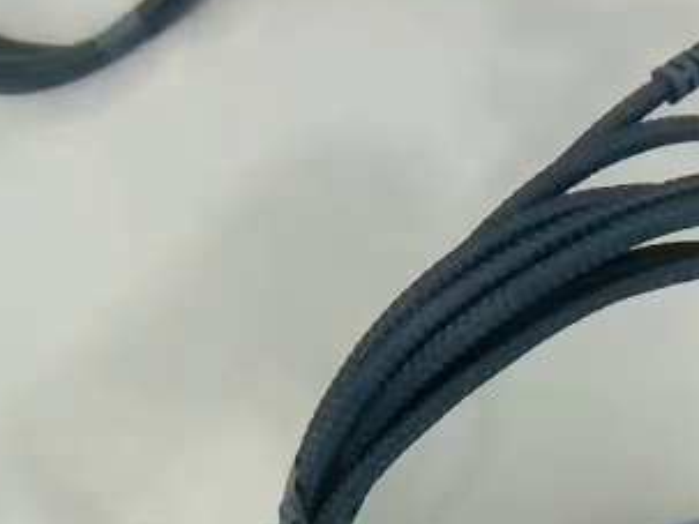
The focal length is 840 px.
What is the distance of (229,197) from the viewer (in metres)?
0.34

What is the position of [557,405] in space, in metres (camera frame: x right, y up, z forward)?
(0.084, -0.057, 0.330)

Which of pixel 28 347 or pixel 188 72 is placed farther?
pixel 28 347

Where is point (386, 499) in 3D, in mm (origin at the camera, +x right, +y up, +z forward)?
(15, -101, 349)

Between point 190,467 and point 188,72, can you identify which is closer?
point 188,72

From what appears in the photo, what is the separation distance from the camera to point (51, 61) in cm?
32.2

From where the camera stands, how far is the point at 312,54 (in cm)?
32.1

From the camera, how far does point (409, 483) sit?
0.35 m

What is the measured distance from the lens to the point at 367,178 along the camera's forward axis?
0.33 meters

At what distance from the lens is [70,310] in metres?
0.36

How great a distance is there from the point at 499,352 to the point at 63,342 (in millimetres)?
285

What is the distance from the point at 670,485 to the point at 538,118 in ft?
0.53

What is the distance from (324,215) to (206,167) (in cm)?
5.2

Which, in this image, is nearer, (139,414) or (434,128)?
(434,128)

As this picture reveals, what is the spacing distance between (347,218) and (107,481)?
165 millimetres

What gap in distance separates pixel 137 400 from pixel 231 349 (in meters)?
0.05

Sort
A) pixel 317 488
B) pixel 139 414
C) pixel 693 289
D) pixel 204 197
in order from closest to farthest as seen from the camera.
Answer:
pixel 317 488 → pixel 693 289 → pixel 204 197 → pixel 139 414

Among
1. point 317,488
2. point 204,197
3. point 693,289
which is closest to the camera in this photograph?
point 317,488

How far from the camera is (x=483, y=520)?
34.4 cm

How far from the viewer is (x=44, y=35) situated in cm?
33.7

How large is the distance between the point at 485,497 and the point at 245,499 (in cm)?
10.5

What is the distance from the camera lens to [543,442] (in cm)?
33.4

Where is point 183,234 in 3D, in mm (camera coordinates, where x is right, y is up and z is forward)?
(-68, 12, 342)
